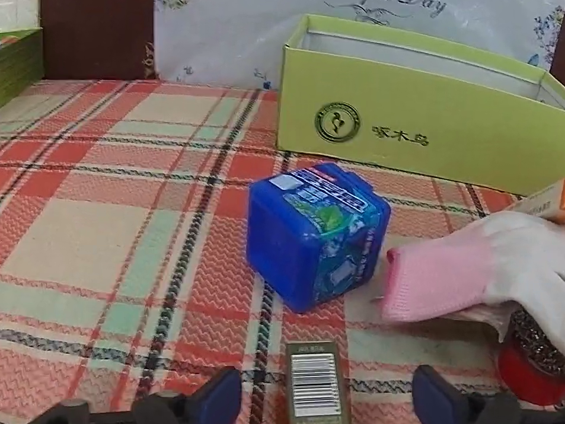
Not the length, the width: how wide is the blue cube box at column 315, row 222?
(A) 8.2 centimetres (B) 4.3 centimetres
A
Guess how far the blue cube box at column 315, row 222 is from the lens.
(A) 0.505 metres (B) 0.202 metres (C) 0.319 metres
B
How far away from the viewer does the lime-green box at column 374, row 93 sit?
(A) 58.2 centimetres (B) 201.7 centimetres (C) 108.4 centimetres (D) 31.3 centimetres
D
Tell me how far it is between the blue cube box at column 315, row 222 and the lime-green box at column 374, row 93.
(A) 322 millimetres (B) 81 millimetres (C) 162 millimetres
C
